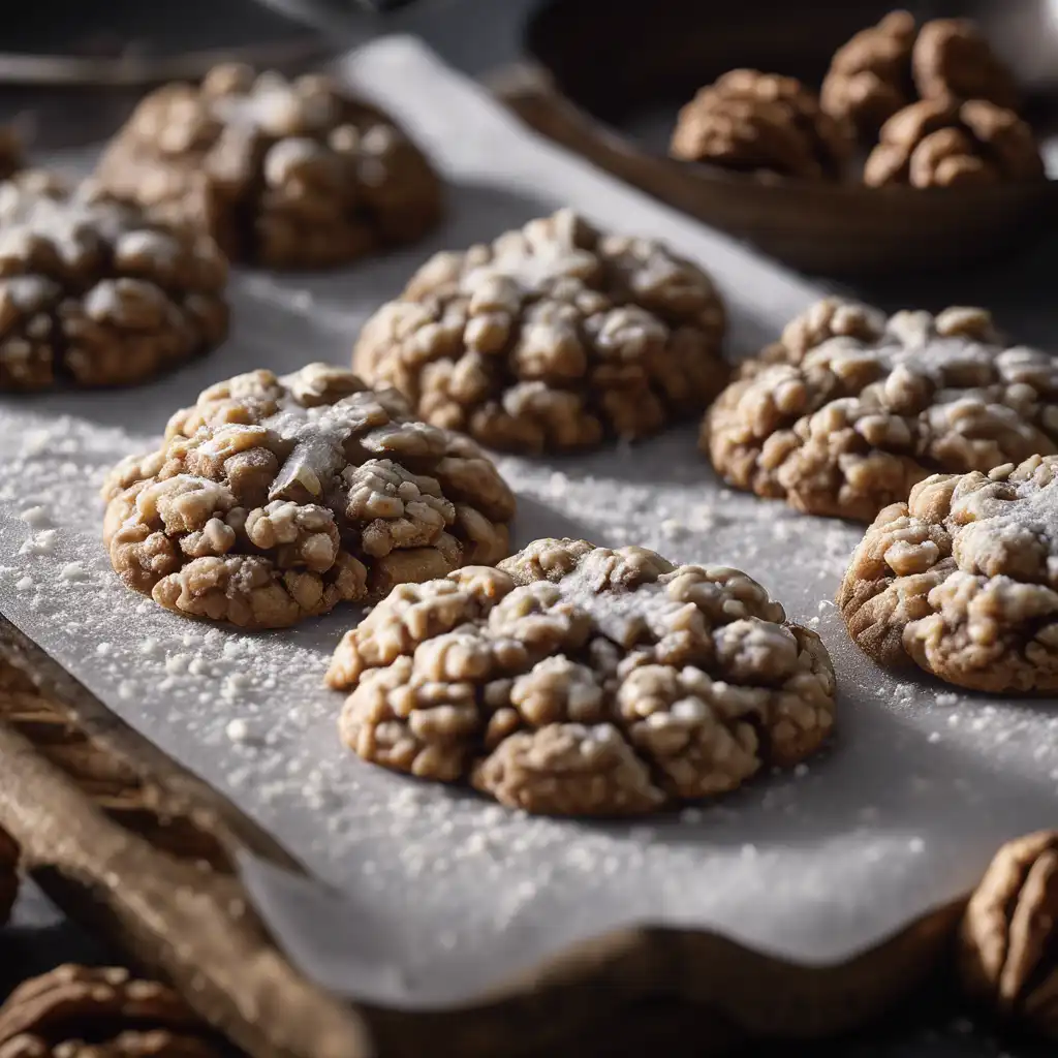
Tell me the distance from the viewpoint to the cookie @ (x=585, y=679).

34.8 cm

